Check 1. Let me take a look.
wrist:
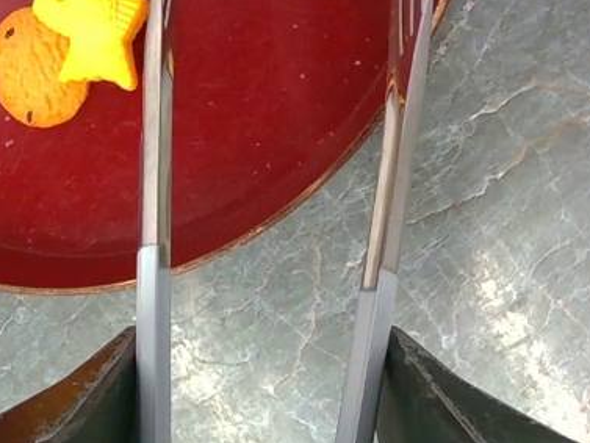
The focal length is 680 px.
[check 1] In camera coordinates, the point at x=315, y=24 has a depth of 23.7 cm.
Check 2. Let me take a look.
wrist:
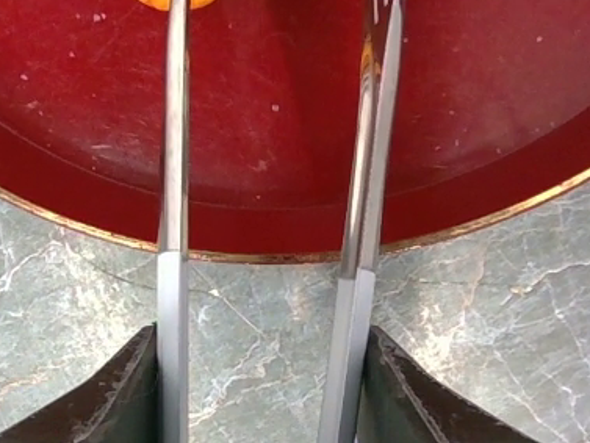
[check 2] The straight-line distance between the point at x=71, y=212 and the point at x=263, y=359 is 7.3 cm.
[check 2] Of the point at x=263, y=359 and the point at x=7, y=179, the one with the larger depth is the point at x=263, y=359.
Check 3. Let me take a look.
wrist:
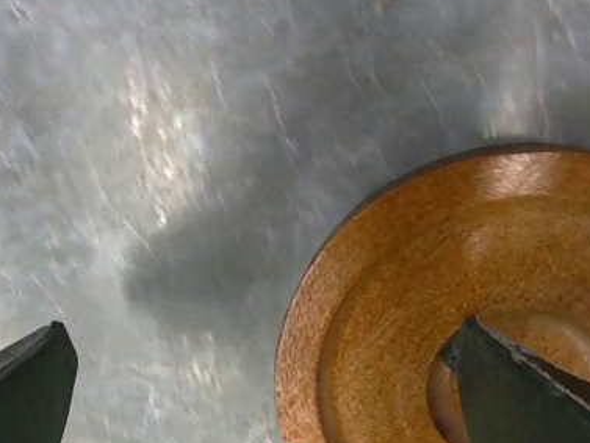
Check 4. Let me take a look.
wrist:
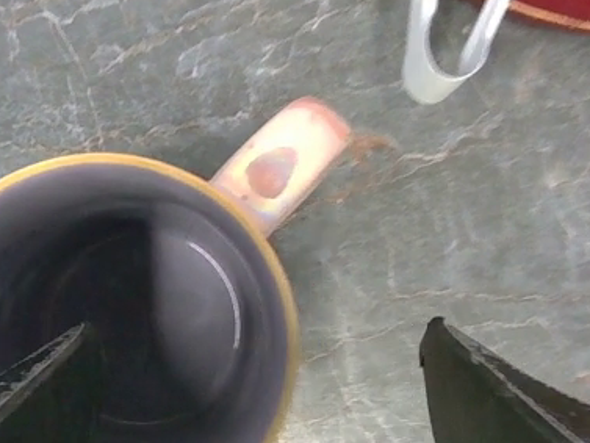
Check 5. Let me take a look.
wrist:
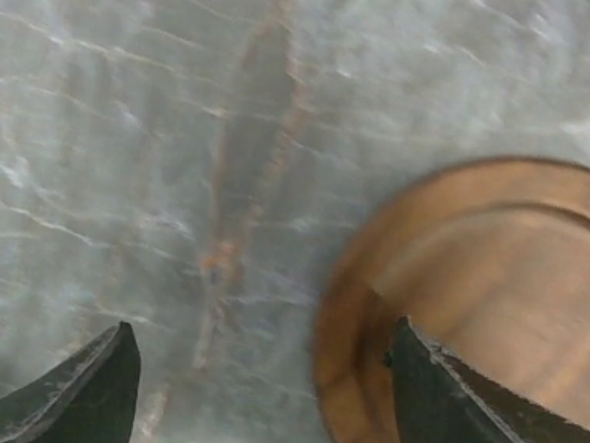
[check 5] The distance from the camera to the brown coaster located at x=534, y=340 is 15.1 cm.
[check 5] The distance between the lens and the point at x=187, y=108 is 16.5 cm.
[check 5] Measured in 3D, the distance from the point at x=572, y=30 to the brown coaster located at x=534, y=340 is 7.0 cm.
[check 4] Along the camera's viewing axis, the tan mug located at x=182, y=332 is 26.5 cm out.
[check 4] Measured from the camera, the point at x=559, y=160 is 29.2 cm away.
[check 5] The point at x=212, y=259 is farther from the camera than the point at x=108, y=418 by 4.8 cm.
